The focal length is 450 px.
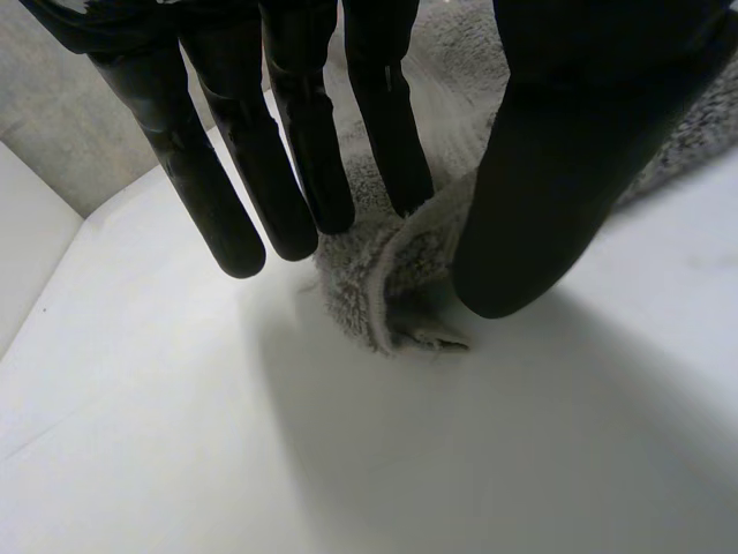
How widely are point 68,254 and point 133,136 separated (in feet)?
0.71

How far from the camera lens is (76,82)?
1.948 ft

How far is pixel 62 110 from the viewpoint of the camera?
0.60 meters

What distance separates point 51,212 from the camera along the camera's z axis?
1.911ft

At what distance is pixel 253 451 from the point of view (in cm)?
15.5

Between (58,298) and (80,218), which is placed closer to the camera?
(58,298)

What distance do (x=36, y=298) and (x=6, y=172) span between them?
0.21 metres

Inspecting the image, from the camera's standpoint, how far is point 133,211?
19.72 inches

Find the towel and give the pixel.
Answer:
[382,277]

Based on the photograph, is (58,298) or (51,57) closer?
(58,298)

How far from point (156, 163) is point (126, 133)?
2.14 inches

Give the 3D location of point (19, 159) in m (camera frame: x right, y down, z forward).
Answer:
(-0.463, -0.160, 0.592)

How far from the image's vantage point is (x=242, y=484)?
148mm

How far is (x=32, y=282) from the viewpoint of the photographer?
465 mm

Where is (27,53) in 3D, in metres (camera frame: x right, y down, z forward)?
(-0.431, -0.286, 0.565)

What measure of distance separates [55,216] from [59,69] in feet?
0.62

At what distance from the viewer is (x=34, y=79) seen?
57.8 centimetres
